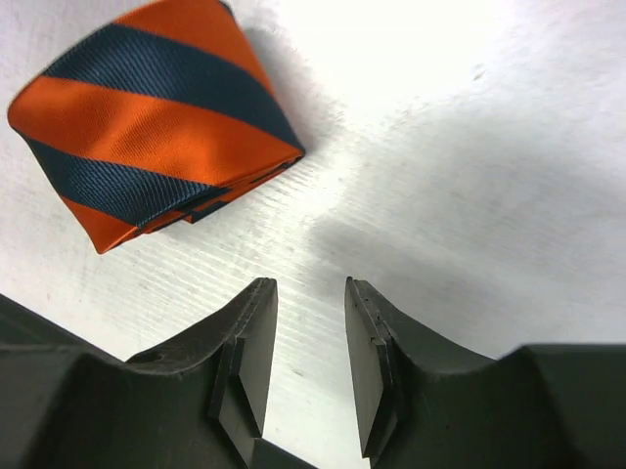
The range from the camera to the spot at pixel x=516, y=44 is 0.141 metres.
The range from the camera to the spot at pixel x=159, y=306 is 0.222 metres.
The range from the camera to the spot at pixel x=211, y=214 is 0.196 metres.
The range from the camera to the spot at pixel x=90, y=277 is 0.230 metres.
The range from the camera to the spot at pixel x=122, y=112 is 0.119 metres.
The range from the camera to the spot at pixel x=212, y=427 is 0.064 metres.
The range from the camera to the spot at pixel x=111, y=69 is 0.117 metres.
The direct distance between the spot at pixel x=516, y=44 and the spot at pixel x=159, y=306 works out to 0.214 metres.
